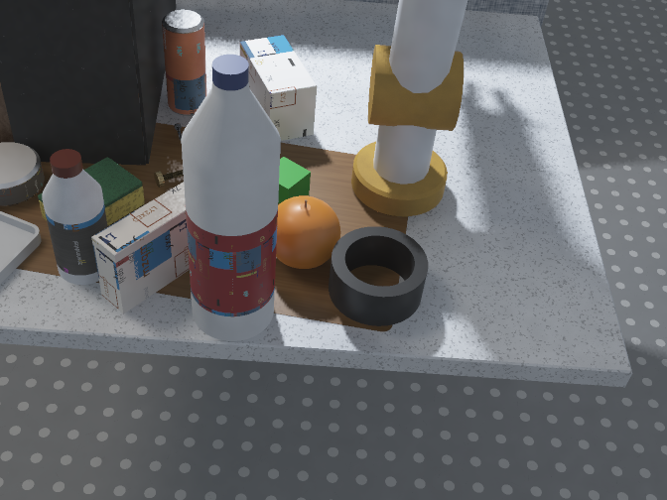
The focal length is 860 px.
spatial distance the box at (281, 85) to point (245, 310):
35.0 cm
more remote of point (86, 234) and the box at (281, 85):
the box at (281, 85)
which nearer the can at (5, 174) vs point (245, 310):
point (245, 310)
